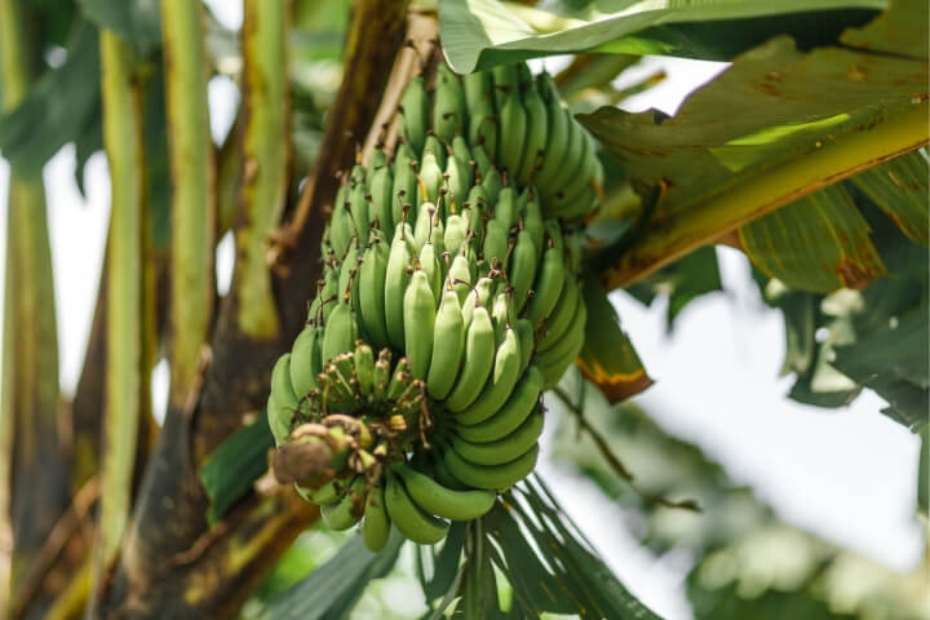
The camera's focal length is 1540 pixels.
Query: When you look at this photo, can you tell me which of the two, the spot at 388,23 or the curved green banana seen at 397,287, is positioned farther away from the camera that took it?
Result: spot at 388,23
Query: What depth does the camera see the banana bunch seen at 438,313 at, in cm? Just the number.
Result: 181.0
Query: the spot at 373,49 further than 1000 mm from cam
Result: Yes
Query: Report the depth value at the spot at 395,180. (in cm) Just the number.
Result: 197.7
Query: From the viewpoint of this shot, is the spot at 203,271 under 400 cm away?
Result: Yes
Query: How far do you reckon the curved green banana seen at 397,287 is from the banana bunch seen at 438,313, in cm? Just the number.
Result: 5.9
